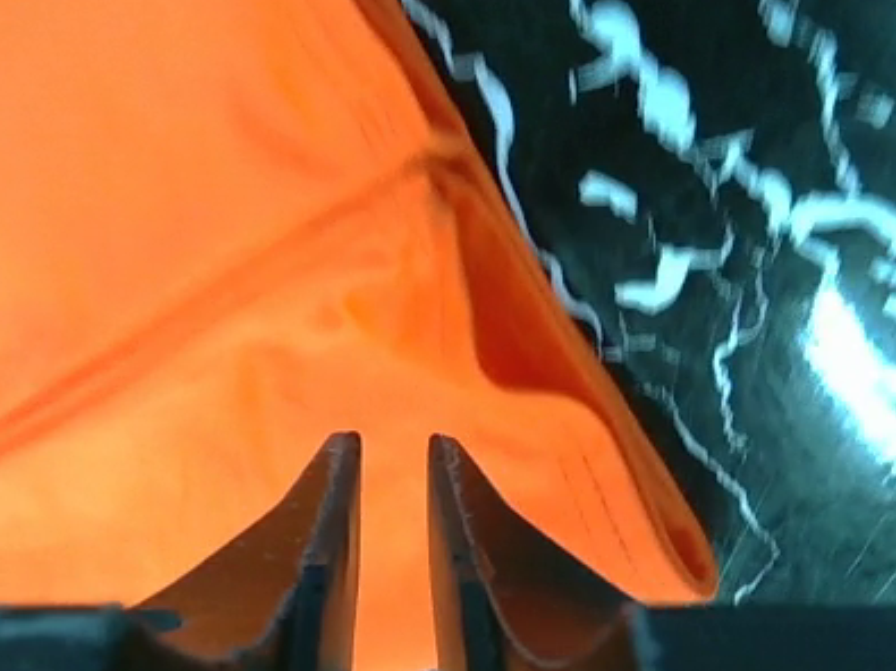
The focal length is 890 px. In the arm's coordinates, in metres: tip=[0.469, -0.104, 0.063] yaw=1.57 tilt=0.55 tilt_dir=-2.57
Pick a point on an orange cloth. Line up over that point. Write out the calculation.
Orange cloth: pixel (98, 205)
Where the gripper would land: (456, 353)
Gap right in the image: about -0.089 m
Gap up in the image: about 0.023 m
Image right, in the arm's axes = (cos(yaw), sin(yaw)) = (cos(1.57), sin(1.57)) = (0.001, 1.000)
Image up, in the arm's axes = (-sin(yaw), cos(yaw)) = (-1.000, 0.001)
Move = gap right * image right + gap up * image up = -0.089 * (0.001, 1.000) + 0.023 * (-1.000, 0.001) = (-0.023, -0.089) m
New position = tip + move = (0.469, -0.104) + (-0.023, -0.089) = (0.446, -0.193) m
Distance to move = sqrt((-0.023)^2 + (-0.089)^2) = 0.092 m
Lined up before the move (within 0.02 m)? 0.092 >= 0.02, so no
